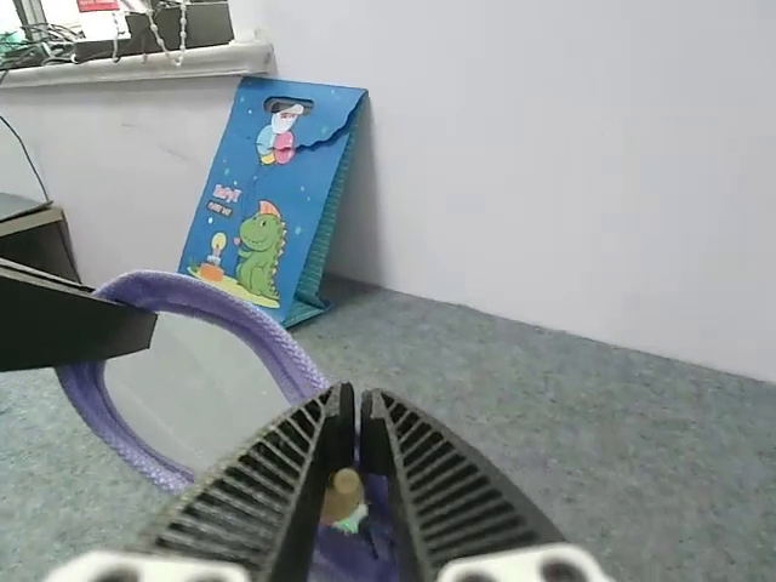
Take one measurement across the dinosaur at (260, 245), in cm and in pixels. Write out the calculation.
Physical size ≈ 10.4 cm
Endpoints: (256, 294), (265, 200)
Size in pixels = √((265 - 256)² + (294 - 200)²) = 94 px
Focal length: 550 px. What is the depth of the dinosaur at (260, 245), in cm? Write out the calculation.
Depth = focal length × physical size / size in pixels = 550 × 10.4 / 94 = 60.9 cm
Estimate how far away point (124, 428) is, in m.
0.163
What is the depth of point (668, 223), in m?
0.439
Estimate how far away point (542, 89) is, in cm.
46.0
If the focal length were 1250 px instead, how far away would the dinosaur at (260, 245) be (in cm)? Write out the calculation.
Depth = focal length × physical size / size in pixels = 1250 × 10.4 / 94 = 138.3 cm
